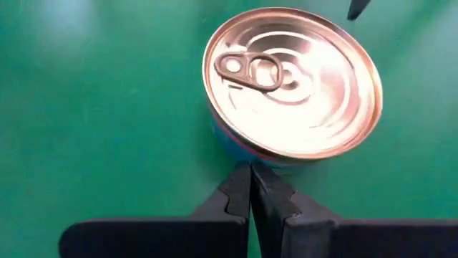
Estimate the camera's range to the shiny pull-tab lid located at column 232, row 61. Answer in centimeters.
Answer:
11.1 centimeters.
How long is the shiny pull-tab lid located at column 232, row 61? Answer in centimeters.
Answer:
3.4 centimeters.
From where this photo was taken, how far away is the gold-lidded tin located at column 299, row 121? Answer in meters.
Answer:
0.106 meters.
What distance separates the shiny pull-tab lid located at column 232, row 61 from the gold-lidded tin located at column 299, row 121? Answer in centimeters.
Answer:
4.2 centimeters.
